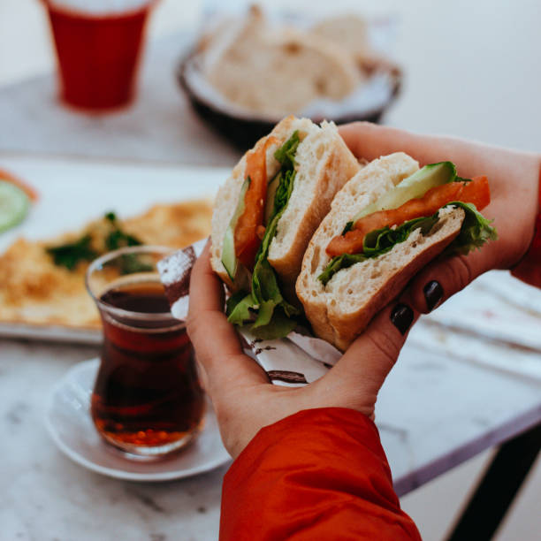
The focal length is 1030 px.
length (the sandwich at pixel (276, 220)) - 112 mm
the dark bowl estimated length - 182 mm
longest side of the tulip-shaped tea glass - 116 mm
the tulip-shaped tea glass span across - 51 mm
